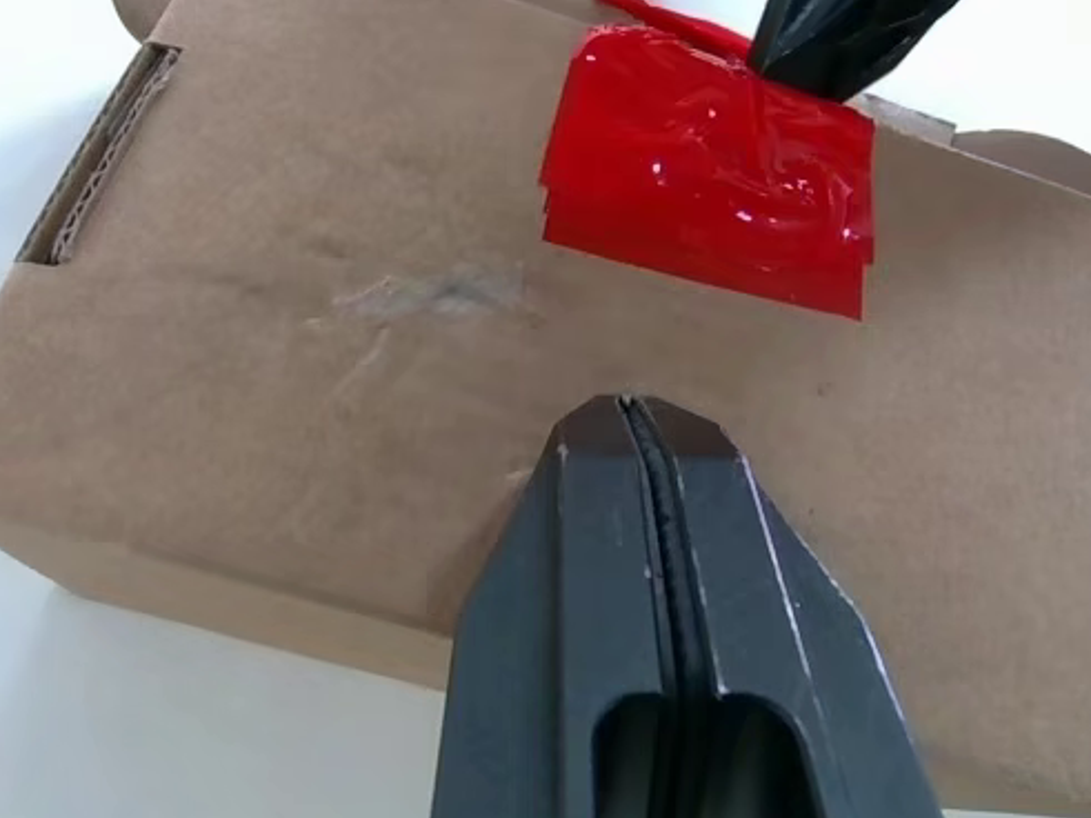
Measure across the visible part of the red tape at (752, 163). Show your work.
Actual size: about 4.8 cm
Edges: (558, 109), (870, 196)
Size in pixels = sqrt((870 - 558)^2 + (196 - 109)^2) = 324 px
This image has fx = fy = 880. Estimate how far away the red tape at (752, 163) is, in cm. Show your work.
Depth = focal length * actual size / size in pixels = 880 * 4.8 / 324 = 13.0 cm
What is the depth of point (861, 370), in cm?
11.6
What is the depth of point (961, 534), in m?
0.109
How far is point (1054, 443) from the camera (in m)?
0.118
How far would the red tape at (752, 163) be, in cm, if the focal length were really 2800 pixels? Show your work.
Depth = focal length * actual size / size in pixels = 2800 * 4.8 / 324 = 41.5 cm
